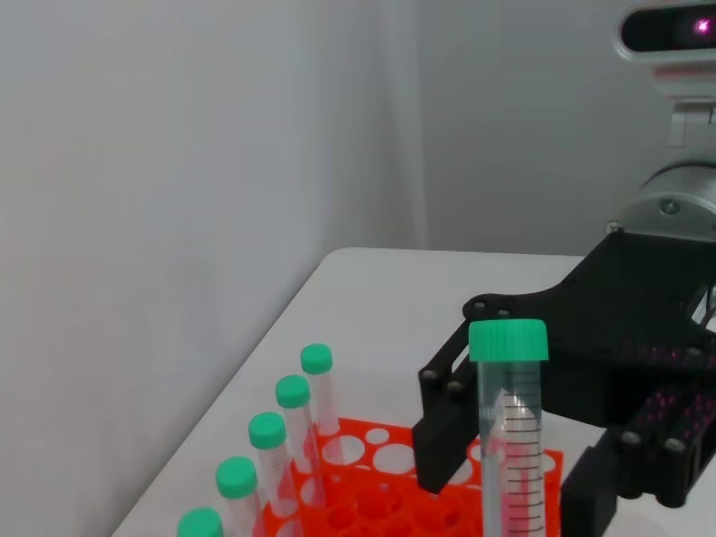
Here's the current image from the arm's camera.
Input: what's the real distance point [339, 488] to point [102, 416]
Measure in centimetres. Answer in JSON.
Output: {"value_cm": 17.6}
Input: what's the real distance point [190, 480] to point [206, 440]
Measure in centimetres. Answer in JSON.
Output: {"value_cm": 4.2}
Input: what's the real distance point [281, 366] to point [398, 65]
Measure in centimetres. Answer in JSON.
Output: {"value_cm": 62.0}
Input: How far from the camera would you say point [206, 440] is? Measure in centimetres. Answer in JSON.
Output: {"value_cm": 54.9}
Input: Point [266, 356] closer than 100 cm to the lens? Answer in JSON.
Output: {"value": true}
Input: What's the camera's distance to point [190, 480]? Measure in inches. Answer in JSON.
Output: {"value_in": 20.2}
